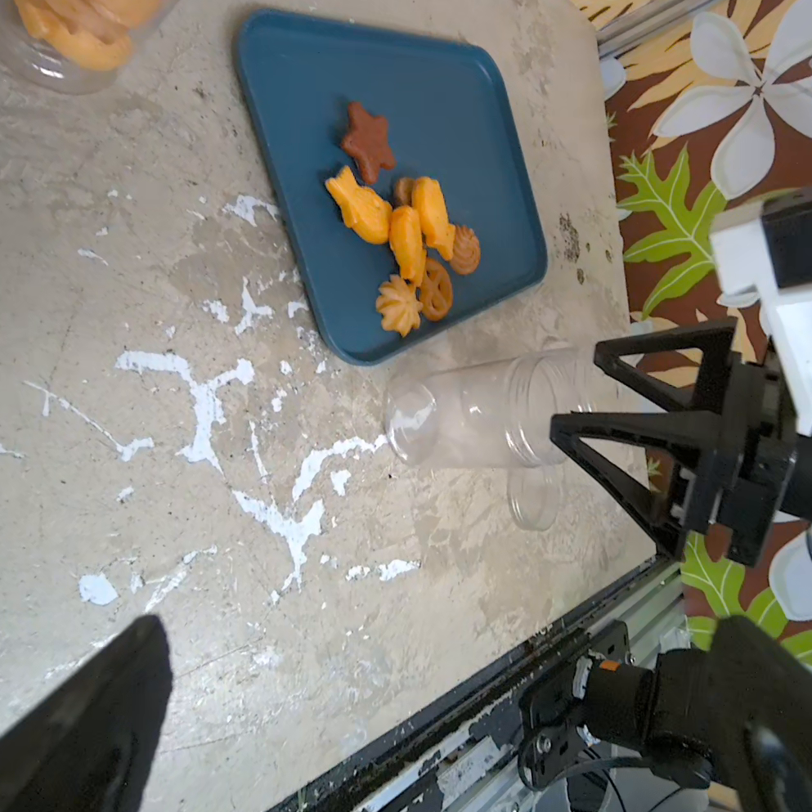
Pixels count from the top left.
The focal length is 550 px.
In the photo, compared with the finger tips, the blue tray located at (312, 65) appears higher.
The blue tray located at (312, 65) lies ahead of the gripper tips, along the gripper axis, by 35.5 centimetres.
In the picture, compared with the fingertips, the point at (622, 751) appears lower.
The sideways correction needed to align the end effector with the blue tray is 8.9 centimetres left.
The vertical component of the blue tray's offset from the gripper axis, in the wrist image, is 7.6 centimetres up.
